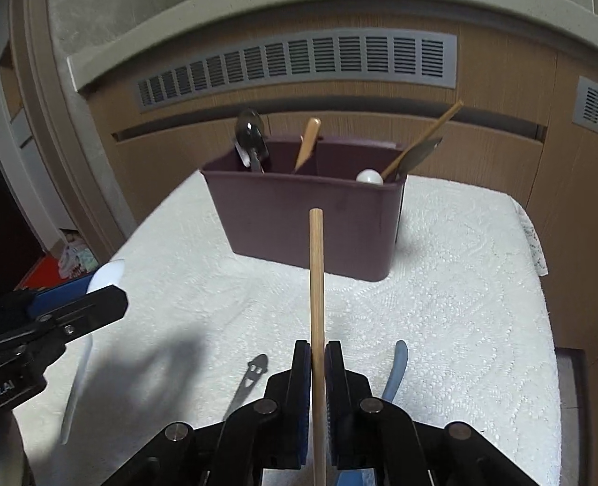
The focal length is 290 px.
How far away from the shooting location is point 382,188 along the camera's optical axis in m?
0.197

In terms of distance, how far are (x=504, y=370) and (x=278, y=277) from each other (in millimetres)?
227

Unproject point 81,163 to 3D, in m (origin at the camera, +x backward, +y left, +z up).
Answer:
(-0.559, 0.551, 0.217)

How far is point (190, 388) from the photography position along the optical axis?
0.203m

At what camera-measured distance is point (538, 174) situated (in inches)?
12.83

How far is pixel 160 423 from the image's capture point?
17.9cm

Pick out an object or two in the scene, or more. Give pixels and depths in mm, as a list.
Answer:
- purple utensil caddy (276, 218): 259 mm
- white cloth (459, 283): 246 mm
- wooden chopstick (317, 279): 128 mm
- metal spoon (251, 378): 206 mm

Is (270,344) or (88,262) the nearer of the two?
(270,344)

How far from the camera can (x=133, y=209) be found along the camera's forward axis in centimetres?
74.2

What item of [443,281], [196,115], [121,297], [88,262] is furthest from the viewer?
[88,262]

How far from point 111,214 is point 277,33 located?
633 millimetres

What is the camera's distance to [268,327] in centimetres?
24.2

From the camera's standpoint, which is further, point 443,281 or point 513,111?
point 513,111

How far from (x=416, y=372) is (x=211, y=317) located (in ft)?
0.615

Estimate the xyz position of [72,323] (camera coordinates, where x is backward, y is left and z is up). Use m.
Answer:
(-0.102, 0.110, -0.034)

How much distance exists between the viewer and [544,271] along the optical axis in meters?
0.339

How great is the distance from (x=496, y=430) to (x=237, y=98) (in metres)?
0.544

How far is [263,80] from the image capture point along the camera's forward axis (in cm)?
40.8
